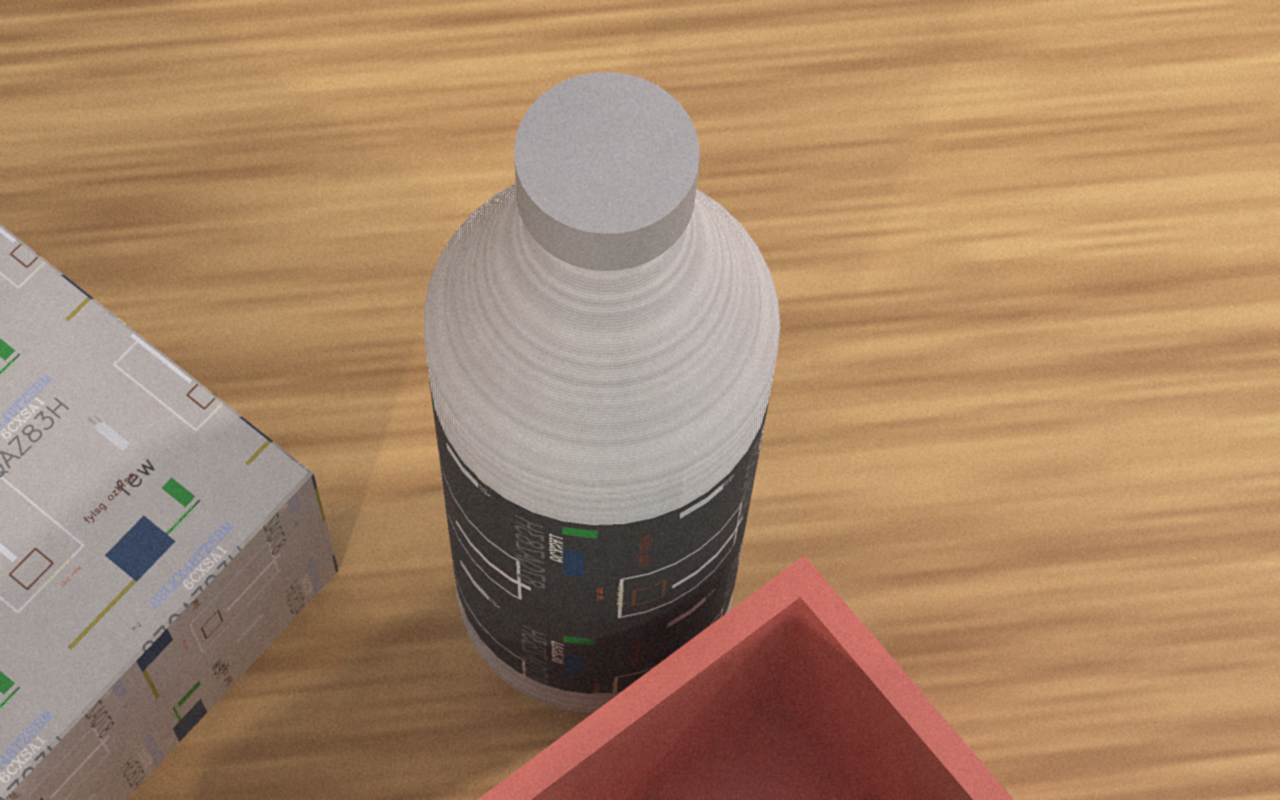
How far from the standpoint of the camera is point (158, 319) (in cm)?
59.9

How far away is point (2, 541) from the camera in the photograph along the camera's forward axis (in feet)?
1.667

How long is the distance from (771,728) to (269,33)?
0.749 feet

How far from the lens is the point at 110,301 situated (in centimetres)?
60.1

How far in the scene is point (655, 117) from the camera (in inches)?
15.42

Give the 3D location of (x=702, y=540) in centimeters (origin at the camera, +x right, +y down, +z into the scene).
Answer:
(1.2, 2.8, 47.8)

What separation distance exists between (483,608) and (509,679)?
38 mm

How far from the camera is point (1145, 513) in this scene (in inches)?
23.04

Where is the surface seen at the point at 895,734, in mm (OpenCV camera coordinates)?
(53, 69, 496)

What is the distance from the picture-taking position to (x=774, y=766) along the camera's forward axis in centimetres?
55.4

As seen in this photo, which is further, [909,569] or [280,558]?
[909,569]

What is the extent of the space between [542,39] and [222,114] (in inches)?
3.39

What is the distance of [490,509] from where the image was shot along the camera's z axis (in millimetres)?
463

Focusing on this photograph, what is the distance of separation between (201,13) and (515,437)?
0.826 feet

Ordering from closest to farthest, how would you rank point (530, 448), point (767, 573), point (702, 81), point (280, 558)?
point (530, 448), point (280, 558), point (767, 573), point (702, 81)

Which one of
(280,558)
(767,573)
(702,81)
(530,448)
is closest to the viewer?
(530,448)

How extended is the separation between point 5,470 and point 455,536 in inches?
3.85

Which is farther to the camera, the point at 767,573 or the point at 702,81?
the point at 702,81

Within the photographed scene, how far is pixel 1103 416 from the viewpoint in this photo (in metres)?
0.595

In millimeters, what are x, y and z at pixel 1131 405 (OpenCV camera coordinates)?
(122, 1, 597)

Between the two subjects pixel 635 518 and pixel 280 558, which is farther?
pixel 280 558

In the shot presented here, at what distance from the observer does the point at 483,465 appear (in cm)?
44.5
